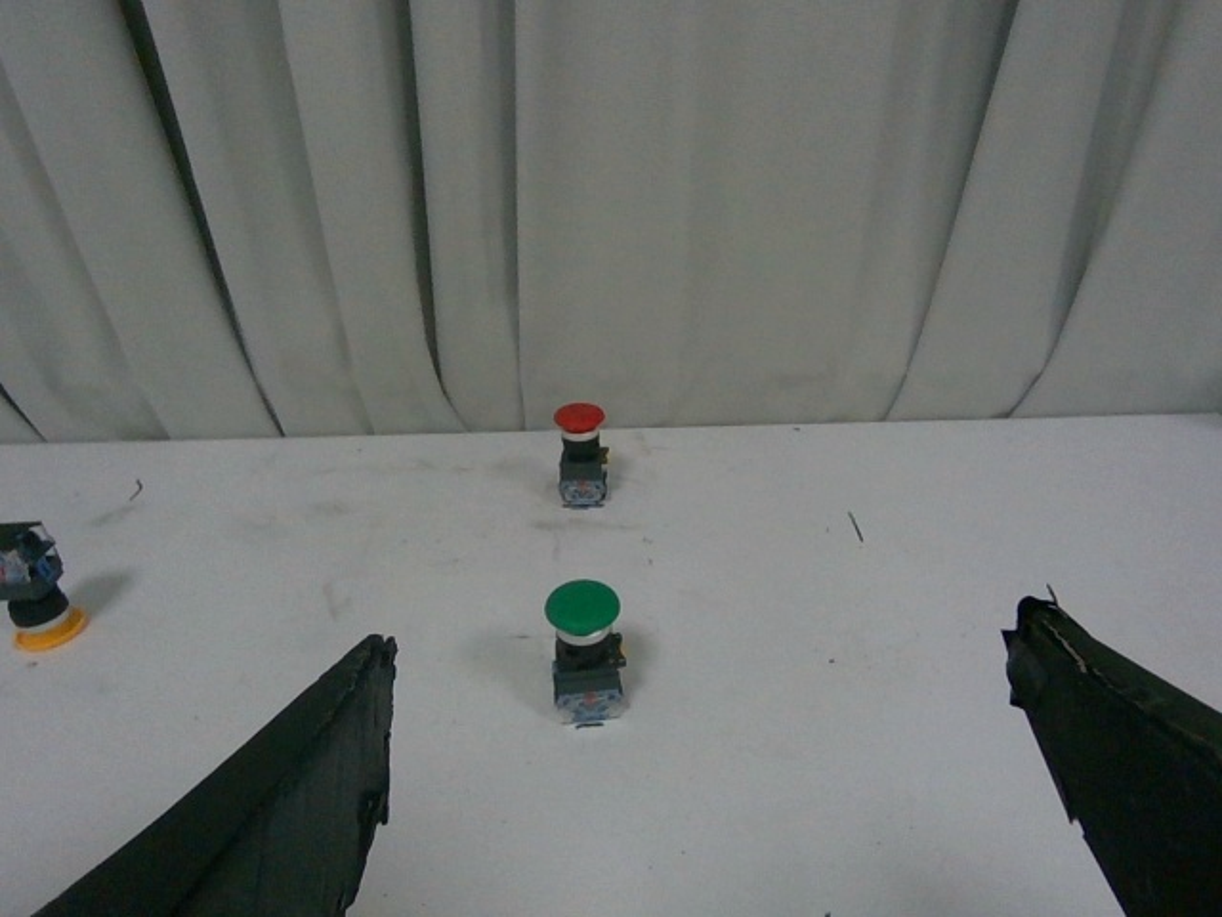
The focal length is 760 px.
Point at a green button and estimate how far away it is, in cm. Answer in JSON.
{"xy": [583, 606], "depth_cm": 38.0}
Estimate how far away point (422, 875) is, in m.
0.34
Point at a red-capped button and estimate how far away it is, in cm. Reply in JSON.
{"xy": [575, 419], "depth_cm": 56.8}
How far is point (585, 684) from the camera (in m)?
0.39
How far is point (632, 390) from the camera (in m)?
0.68
